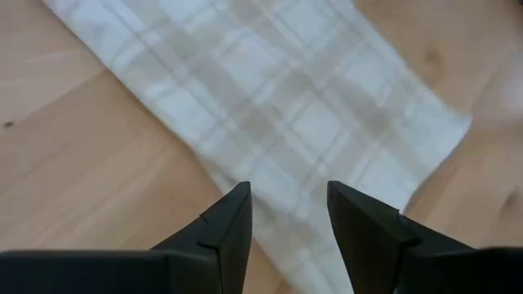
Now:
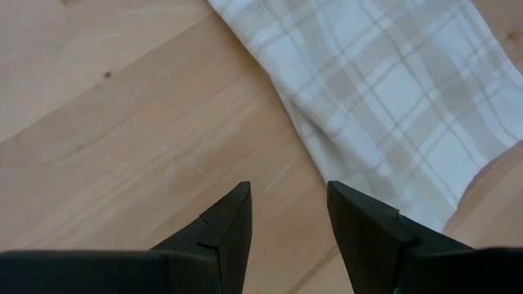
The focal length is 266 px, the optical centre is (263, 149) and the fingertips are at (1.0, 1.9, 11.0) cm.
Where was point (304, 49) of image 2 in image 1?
[205, 96]
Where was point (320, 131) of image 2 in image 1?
[229, 178]
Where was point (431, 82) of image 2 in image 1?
[350, 114]
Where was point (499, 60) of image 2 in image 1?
[412, 86]
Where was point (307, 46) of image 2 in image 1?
[210, 93]
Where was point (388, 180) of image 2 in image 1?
[308, 222]
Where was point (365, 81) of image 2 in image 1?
[283, 119]
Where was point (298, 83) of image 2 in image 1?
[199, 133]
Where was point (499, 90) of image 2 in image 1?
[416, 114]
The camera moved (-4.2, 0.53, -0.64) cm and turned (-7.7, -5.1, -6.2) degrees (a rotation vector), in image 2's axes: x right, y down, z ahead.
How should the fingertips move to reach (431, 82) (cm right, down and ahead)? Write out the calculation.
Same point in image 1: (350, 114)
Lens distortion: small
With the camera's turn undone = (350, 114) rotated by (7.7, 5.1, 6.2) degrees = (385, 87)
Parallax in x = 385 - 431 = -46 px
Pixels from centre = 385 - 263 = 122 px
Depth = (focal length * move right - pixels from centre * move ahead) / parallax = (266 * (-4.2) - 122 * (-0.64)) / (-46) = (-1117.2 - (-78.08)) / (-46) = -1039.12 / (-46) = 22.6 cm
Right of the camera: about 14.5 cm
Down from the camera: about -5.7 cm
Offset = (right, down, depth) - fingertips = (14.5, -5.7, 22.6) - (1.0, 1.9, 11.0) = (13.5, -7.6, 11.6) cm
Would the fingertips close on that exact spot? no
